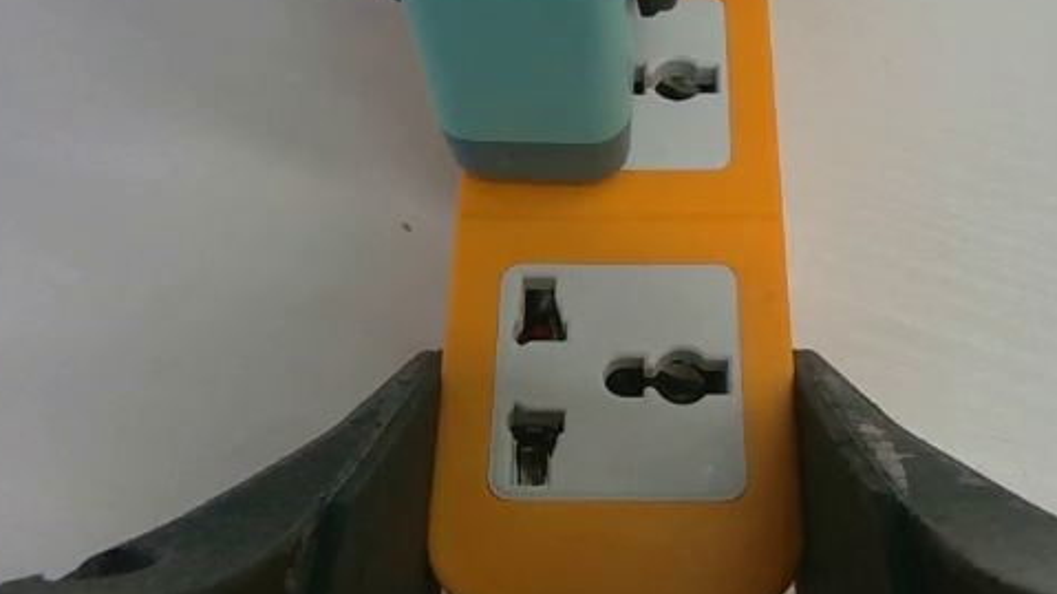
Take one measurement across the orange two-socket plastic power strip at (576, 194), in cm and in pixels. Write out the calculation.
Real span ≈ 4.6 cm
Opposite edges: (461, 200), (779, 186)
Apparent span = √((779 - 461)² + (200 - 186)²) = 318 px
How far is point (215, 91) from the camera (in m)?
0.194
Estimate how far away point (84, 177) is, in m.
0.184
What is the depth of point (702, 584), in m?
0.117
